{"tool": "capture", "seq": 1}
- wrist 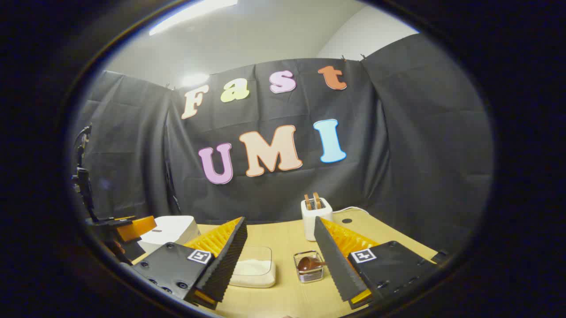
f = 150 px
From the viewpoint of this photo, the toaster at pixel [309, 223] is 0.514 metres away.
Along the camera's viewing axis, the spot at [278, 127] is 0.885 metres out.
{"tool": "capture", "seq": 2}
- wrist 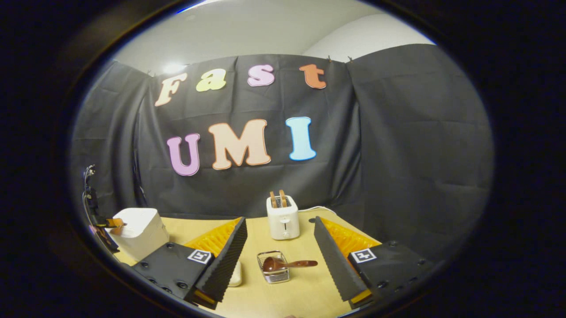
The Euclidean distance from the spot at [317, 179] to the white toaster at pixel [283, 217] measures 0.419 metres.
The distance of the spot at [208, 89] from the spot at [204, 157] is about 0.555 metres.
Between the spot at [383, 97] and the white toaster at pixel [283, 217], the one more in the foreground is the white toaster at pixel [283, 217].
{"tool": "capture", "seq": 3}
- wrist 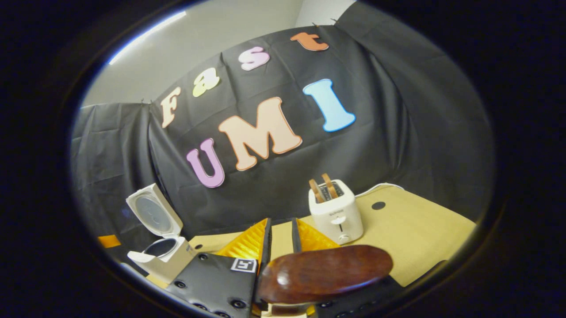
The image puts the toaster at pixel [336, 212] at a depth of 0.311 metres.
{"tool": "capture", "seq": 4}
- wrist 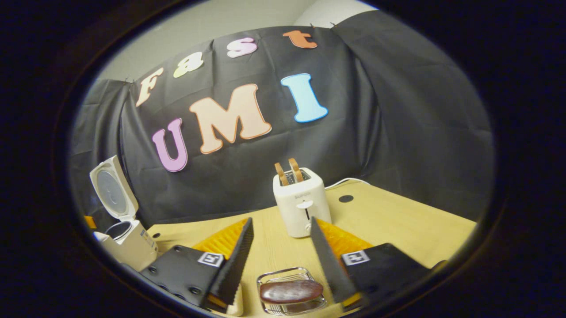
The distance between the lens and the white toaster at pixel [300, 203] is 0.315 metres.
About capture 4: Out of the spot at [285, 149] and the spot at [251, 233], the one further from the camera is the spot at [285, 149].
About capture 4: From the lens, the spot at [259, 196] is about 0.669 metres away.
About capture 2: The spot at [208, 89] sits 0.774 metres from the camera.
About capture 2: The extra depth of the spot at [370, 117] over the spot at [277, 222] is 0.302 metres.
